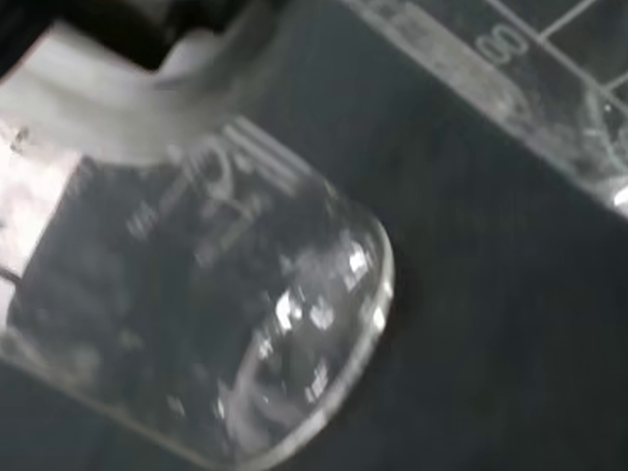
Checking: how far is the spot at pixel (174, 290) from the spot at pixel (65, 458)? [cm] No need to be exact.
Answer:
Straight line: 15 centimeters.
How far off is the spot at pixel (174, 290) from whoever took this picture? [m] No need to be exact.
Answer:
It's 0.19 meters away.
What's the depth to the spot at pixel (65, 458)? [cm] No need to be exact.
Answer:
It's about 32 centimeters away.
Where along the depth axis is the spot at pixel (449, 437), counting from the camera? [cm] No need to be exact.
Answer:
Approximately 16 centimeters.
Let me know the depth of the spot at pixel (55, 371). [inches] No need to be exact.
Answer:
Depth: 7 inches.
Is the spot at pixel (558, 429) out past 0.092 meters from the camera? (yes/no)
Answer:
yes
